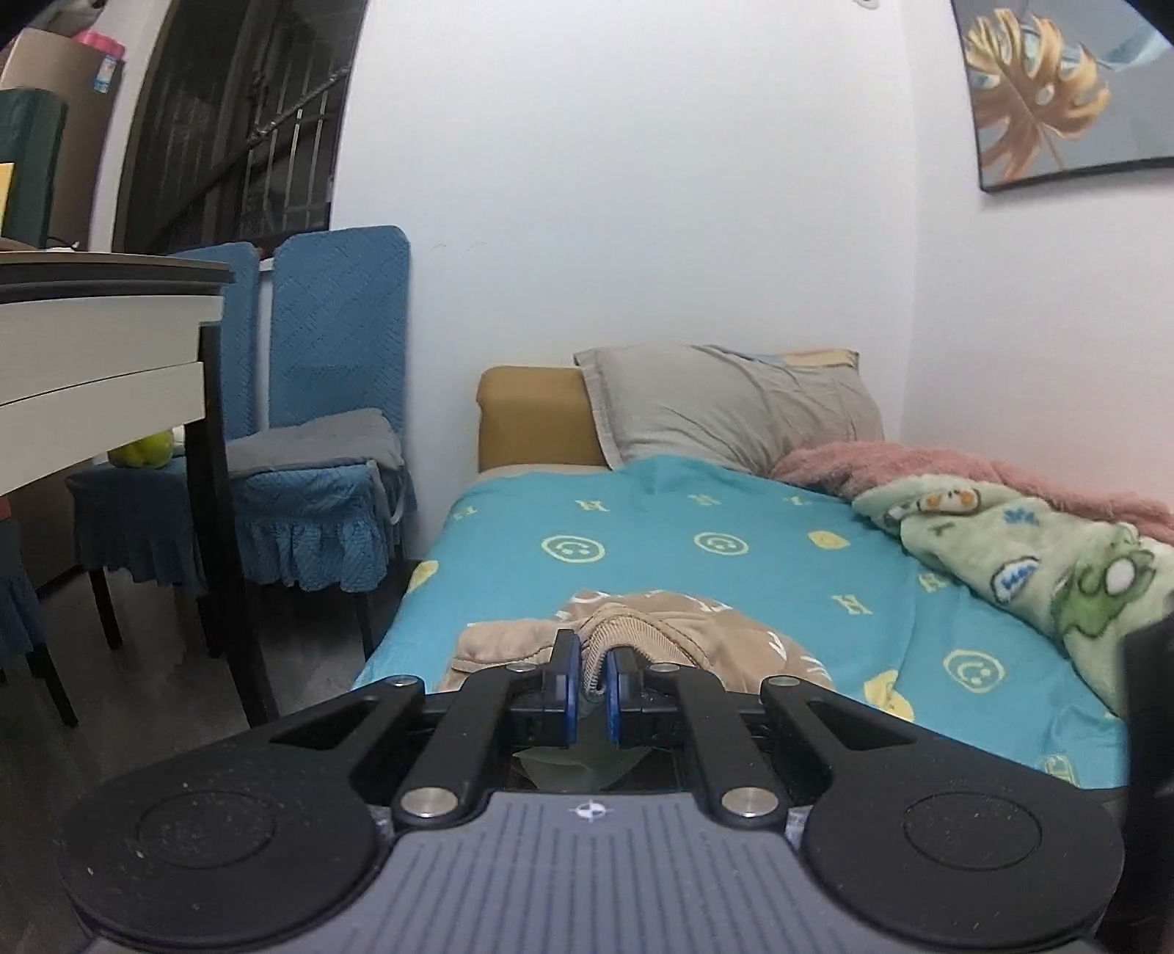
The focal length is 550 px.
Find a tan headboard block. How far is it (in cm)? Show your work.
Location: (536, 412)
Edges: (481, 419), (591, 414)
Apparent size = √((591 − 481)² + (419 − 414)²) = 110 px
Real size ≈ 23.0 cm
Depth = focal length × real size ÷ apparent size = 550 × 23.0 ÷ 110 = 115.0 cm
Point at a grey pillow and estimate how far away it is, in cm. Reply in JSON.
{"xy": [706, 402], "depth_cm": 104.5}
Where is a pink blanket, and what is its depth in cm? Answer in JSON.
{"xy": [845, 468], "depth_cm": 93.0}
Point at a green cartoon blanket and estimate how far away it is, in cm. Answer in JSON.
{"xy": [1025, 571], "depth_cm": 53.2}
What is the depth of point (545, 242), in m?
1.137
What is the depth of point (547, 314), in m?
1.186
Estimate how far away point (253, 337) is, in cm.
111.1
